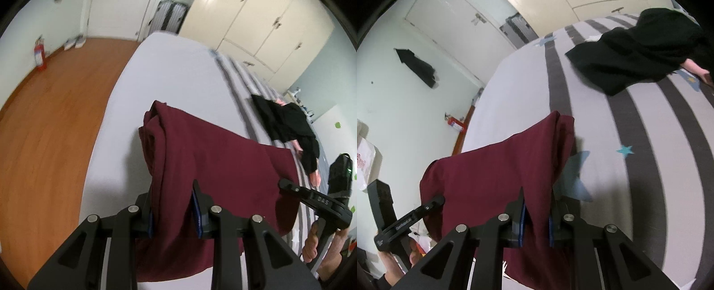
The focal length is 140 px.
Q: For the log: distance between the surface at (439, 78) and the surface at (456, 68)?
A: Approx. 37.8 centimetres
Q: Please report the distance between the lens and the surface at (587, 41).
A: Approx. 29.6 centimetres
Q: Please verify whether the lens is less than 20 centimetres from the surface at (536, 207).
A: Yes
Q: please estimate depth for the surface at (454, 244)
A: Approx. 4.8 centimetres
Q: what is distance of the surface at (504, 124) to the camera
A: Approx. 29.7 centimetres
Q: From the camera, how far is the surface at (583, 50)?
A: Approx. 20.7 centimetres
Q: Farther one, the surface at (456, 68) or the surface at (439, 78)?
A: The surface at (456, 68)
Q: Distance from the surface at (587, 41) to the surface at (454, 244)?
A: Approx. 47.1 centimetres
